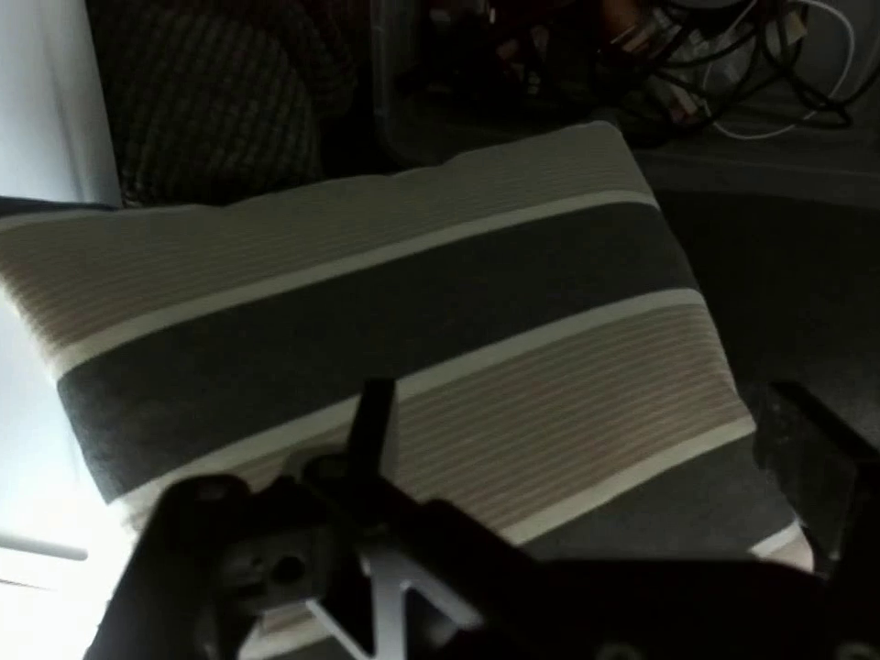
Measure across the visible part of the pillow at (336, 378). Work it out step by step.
Actual span ≈ 37.5 cm
Edges: (67, 410), (715, 334)
Apparent span = √((715 - 67)² + (410 - 334)²) = 652 px
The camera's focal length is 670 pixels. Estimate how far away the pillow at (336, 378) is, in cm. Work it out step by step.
Distance from the camera = focal length × actual span / apparent span = 670 × 37.5 / 652 = 38.5 cm
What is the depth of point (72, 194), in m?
0.430
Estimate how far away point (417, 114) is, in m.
0.676
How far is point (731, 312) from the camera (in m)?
0.540
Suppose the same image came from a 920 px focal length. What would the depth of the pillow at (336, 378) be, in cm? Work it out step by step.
Distance from the camera = focal length × actual span / apparent span = 920 × 37.5 / 652 = 52.9 cm
